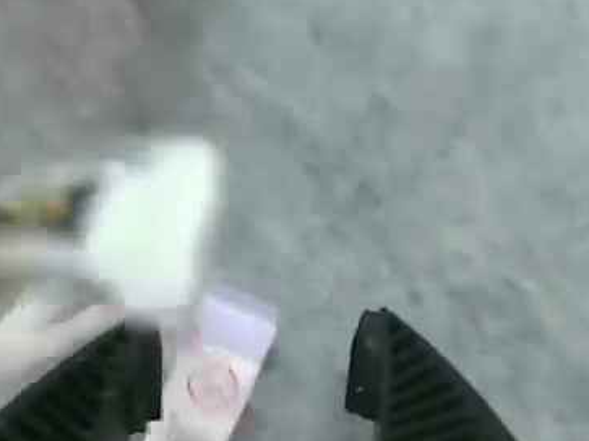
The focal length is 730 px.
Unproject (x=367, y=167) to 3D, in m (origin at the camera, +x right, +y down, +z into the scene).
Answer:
(0.015, -0.011, 0.151)

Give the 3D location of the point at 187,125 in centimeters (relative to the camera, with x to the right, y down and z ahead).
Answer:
(-2.2, -1.9, 14.8)

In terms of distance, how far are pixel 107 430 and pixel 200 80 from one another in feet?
0.235

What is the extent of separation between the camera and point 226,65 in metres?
0.146

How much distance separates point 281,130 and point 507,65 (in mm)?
45

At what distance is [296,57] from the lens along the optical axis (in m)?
0.147

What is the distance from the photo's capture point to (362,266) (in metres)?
0.154

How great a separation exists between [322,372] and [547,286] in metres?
0.049

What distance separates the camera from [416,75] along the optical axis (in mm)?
149

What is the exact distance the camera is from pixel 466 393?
112mm

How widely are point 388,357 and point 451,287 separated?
4.0cm

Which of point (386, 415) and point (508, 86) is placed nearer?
point (386, 415)

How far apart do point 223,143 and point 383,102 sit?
0.033 meters

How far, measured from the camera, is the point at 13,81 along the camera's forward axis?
0.144 meters

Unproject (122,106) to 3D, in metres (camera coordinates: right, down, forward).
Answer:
(-0.034, -0.023, 0.146)

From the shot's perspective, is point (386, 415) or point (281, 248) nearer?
point (386, 415)

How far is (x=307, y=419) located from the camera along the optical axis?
159 millimetres

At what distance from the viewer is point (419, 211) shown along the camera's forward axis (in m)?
0.153

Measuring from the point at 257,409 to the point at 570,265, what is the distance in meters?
0.071

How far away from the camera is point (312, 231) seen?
15.2cm

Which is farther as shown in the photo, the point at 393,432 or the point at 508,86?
the point at 508,86
